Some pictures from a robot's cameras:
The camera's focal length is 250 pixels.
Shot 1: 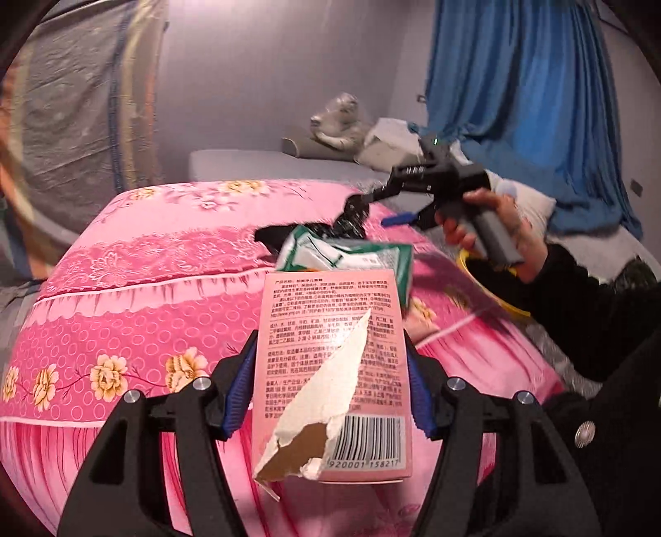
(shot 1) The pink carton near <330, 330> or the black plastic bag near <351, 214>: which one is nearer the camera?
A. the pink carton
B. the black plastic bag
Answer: A. the pink carton
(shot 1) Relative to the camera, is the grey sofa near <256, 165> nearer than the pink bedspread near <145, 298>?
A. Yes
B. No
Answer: B. No
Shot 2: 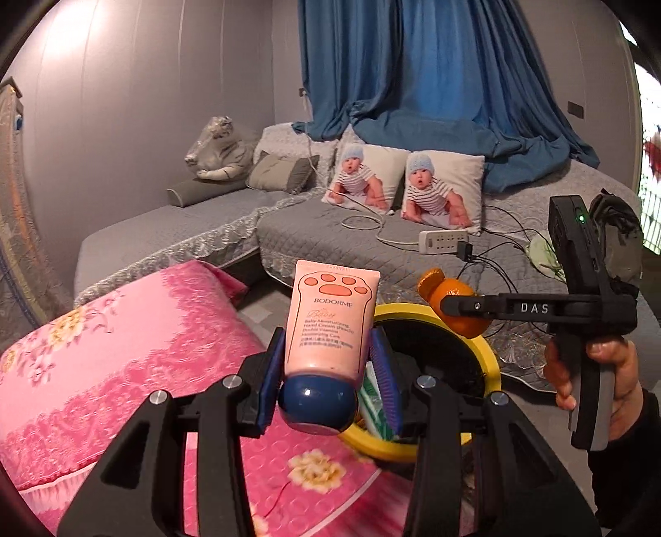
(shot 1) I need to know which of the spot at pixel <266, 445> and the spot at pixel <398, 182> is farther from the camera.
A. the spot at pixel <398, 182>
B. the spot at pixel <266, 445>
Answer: A. the spot at pixel <398, 182>
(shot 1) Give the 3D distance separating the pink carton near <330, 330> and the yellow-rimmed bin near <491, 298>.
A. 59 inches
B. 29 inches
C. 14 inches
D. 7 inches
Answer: C. 14 inches
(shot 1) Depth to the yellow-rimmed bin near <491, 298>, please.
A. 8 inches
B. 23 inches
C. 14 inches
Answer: C. 14 inches
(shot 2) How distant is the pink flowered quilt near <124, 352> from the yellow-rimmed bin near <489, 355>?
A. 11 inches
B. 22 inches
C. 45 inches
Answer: B. 22 inches
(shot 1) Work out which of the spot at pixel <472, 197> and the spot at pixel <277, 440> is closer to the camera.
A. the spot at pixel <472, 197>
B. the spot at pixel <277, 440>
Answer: B. the spot at pixel <277, 440>
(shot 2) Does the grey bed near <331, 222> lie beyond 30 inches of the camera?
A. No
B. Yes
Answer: B. Yes
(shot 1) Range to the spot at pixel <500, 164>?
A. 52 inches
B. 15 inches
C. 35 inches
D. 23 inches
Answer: A. 52 inches
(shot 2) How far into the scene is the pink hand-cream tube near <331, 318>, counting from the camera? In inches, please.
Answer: 5 inches
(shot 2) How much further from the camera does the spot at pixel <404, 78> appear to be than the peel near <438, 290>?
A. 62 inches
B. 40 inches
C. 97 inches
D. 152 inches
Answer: B. 40 inches
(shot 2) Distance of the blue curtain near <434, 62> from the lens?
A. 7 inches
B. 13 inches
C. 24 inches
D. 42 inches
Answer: D. 42 inches
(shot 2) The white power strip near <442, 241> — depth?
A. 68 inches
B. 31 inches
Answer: B. 31 inches
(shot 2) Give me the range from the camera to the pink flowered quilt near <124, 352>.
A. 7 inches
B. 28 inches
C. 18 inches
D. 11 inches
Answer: D. 11 inches
